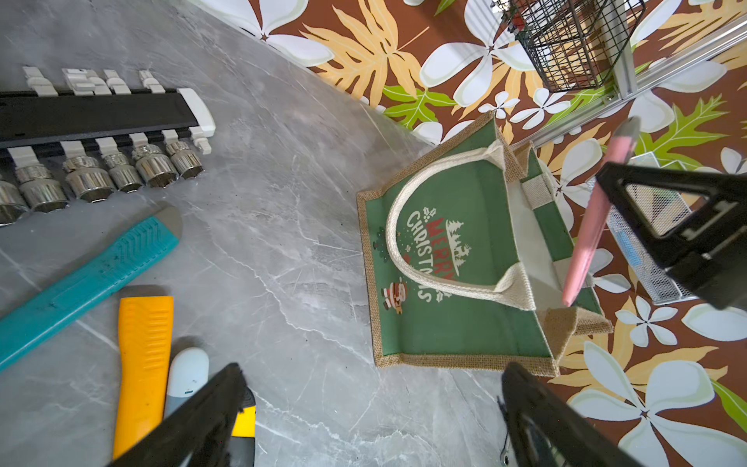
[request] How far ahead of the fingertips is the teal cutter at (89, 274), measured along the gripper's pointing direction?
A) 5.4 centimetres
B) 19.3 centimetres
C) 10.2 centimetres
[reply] C
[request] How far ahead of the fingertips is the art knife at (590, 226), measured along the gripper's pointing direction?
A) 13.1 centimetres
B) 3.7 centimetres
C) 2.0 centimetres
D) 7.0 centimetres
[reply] A
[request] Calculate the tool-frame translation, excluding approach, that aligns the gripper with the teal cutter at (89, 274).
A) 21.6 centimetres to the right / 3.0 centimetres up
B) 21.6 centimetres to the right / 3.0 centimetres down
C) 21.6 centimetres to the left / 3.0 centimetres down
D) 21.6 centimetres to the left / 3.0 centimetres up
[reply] C
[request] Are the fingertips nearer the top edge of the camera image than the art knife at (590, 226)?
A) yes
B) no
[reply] B
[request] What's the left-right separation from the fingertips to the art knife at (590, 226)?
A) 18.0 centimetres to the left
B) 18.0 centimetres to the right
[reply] B
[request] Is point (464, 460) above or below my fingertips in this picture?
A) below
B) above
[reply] A
